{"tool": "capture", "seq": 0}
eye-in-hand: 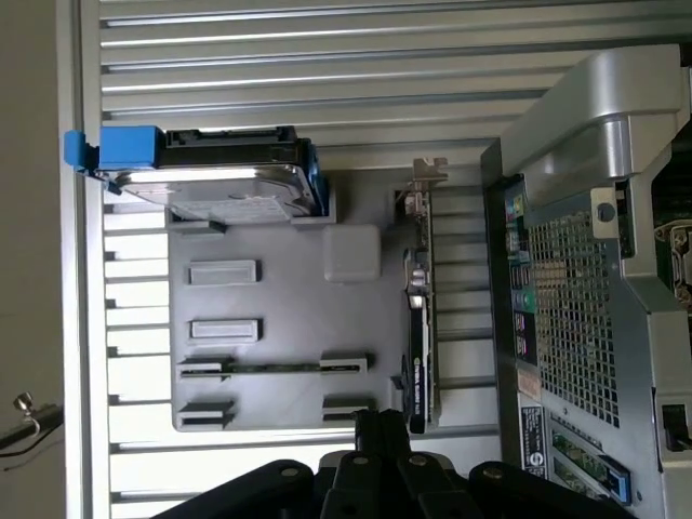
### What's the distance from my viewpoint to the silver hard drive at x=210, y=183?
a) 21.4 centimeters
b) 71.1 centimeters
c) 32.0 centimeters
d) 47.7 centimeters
a) 21.4 centimeters

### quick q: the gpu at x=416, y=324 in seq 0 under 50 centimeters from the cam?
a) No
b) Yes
b) Yes

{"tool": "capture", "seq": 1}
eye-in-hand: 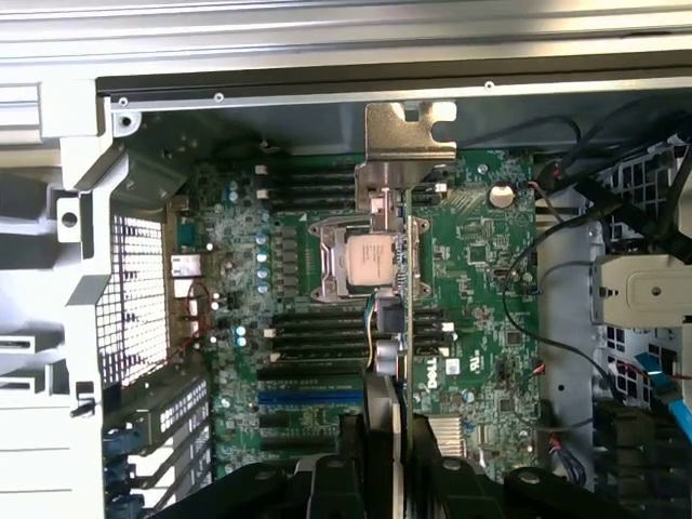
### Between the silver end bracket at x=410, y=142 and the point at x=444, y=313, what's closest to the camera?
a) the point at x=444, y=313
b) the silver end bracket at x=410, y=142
b) the silver end bracket at x=410, y=142

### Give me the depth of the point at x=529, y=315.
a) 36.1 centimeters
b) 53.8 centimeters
a) 36.1 centimeters

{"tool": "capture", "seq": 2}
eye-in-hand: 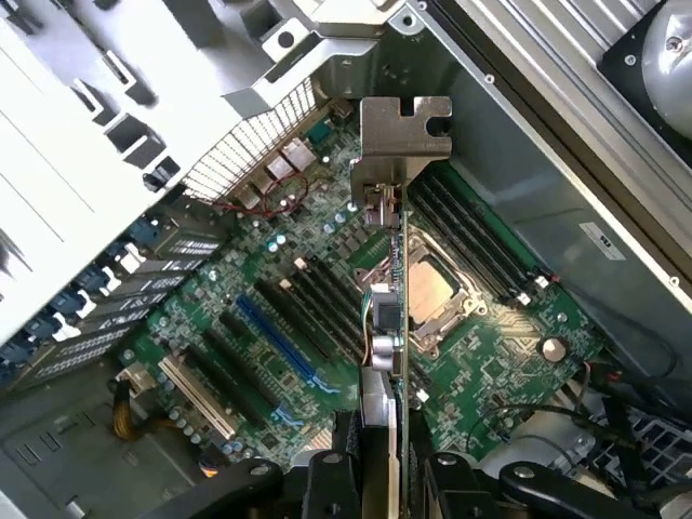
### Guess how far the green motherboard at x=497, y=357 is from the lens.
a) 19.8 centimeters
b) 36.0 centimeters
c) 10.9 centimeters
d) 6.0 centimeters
b) 36.0 centimeters

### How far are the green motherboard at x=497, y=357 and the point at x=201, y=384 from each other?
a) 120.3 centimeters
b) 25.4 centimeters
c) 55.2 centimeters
b) 25.4 centimeters

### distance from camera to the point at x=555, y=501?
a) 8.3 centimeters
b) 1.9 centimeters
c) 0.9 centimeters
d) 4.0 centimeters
a) 8.3 centimeters

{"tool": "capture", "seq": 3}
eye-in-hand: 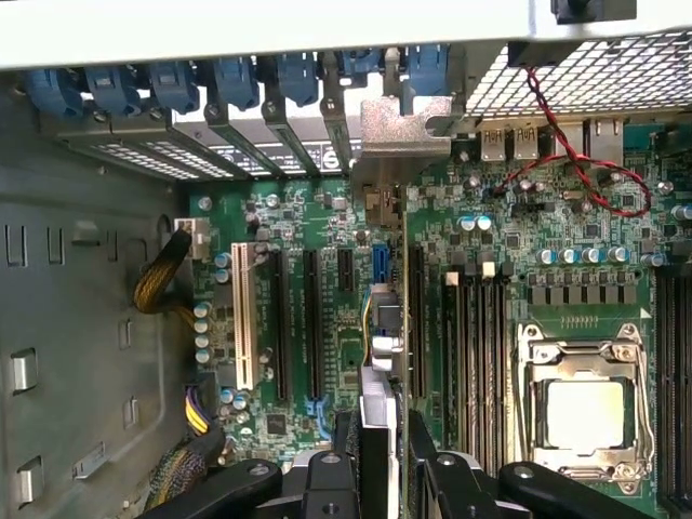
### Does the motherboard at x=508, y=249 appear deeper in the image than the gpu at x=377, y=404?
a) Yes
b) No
a) Yes

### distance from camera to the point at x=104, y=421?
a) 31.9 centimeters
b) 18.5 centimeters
b) 18.5 centimeters

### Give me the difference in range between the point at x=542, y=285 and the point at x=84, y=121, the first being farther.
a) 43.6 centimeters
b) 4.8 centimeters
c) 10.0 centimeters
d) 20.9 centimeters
c) 10.0 centimeters

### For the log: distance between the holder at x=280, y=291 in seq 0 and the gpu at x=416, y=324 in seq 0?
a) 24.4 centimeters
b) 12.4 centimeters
b) 12.4 centimeters

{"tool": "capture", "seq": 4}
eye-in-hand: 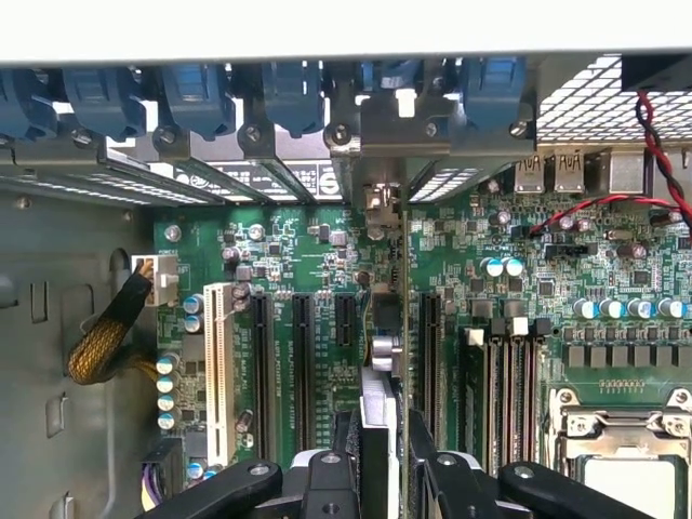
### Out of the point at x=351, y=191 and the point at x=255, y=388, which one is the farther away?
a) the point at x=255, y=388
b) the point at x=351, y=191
a) the point at x=255, y=388

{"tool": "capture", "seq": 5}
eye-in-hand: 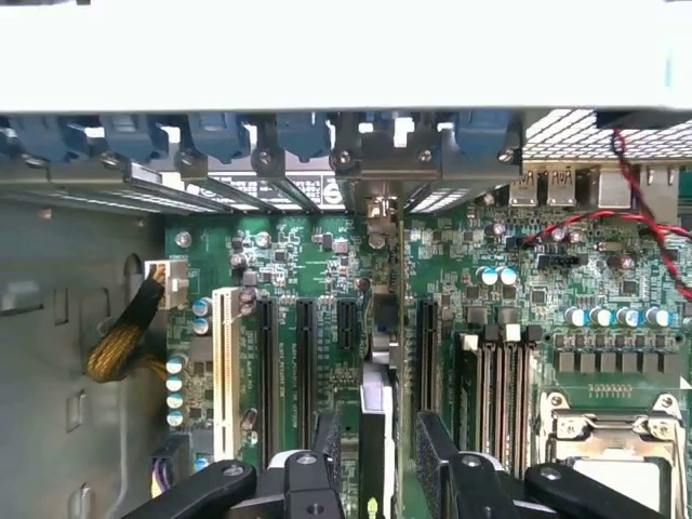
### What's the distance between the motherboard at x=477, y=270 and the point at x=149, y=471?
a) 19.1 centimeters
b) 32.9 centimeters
a) 19.1 centimeters

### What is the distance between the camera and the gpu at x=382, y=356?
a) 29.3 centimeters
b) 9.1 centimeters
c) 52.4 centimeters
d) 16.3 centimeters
d) 16.3 centimeters

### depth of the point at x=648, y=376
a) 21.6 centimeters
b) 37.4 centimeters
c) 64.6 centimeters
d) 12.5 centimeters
a) 21.6 centimeters

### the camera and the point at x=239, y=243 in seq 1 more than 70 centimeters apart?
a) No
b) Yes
a) No

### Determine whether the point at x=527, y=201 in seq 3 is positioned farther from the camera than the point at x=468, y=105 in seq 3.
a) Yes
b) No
a) Yes

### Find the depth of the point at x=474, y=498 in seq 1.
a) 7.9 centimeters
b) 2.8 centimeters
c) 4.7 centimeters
a) 7.9 centimeters

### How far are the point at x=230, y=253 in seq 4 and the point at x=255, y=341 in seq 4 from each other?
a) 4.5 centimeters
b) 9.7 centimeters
a) 4.5 centimeters

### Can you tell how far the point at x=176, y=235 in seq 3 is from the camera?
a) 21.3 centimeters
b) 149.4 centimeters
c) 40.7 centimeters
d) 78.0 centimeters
a) 21.3 centimeters

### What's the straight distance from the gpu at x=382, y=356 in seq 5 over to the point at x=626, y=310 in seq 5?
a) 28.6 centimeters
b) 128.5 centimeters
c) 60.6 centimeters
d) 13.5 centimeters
d) 13.5 centimeters

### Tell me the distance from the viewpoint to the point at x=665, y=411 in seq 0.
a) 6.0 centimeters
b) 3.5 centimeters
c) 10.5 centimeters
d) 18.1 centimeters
d) 18.1 centimeters

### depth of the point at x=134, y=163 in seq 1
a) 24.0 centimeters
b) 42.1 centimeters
a) 24.0 centimeters

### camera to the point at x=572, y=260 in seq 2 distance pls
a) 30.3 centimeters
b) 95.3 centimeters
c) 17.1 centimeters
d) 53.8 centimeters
a) 30.3 centimeters

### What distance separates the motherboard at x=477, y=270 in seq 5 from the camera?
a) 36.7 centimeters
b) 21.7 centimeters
b) 21.7 centimeters

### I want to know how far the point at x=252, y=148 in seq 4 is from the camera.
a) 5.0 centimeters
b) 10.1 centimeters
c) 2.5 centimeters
b) 10.1 centimeters

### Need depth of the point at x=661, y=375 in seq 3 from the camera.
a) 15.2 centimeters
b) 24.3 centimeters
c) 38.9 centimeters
b) 24.3 centimeters

